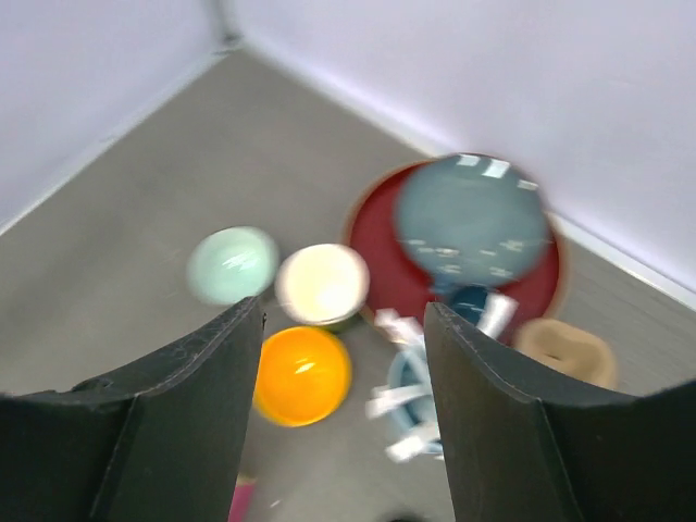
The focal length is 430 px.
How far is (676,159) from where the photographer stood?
0.454m

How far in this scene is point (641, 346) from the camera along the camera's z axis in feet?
1.750

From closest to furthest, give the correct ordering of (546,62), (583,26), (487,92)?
(583,26) < (546,62) < (487,92)

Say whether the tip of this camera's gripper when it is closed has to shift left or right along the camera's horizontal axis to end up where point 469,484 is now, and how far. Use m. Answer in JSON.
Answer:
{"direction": "right", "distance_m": 0.030}

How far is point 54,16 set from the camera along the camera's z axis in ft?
2.001

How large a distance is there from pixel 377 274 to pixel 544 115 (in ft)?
0.957

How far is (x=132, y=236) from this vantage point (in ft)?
2.099

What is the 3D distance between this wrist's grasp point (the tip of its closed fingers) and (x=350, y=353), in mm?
413

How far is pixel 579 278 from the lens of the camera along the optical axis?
1.888 ft

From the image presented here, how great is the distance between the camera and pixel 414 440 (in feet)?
1.023

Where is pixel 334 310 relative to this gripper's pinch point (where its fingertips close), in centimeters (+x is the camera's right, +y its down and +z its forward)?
(-1.3, 3.5, 29.9)

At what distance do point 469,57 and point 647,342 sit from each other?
0.426 meters

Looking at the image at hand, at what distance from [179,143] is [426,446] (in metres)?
0.620

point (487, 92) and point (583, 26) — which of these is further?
point (487, 92)

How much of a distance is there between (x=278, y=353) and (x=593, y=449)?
482 mm

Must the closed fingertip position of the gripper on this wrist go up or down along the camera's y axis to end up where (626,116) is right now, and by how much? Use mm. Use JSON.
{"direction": "up", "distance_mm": 173}

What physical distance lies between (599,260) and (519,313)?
0.145 m

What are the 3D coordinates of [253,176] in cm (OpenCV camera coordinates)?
(-15.2, -13.2, 67.4)

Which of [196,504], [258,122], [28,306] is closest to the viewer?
[196,504]

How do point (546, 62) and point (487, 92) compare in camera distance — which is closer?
point (546, 62)

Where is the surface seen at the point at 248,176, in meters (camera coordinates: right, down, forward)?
(-0.160, -0.133, 0.675)

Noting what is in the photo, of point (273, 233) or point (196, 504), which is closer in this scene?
point (196, 504)

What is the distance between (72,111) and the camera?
0.705 metres

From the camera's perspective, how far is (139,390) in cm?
6.9

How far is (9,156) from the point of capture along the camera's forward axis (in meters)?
0.669

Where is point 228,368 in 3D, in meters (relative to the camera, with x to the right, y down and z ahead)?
(-0.031, 0.027, 0.108)

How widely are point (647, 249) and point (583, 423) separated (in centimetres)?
64.1
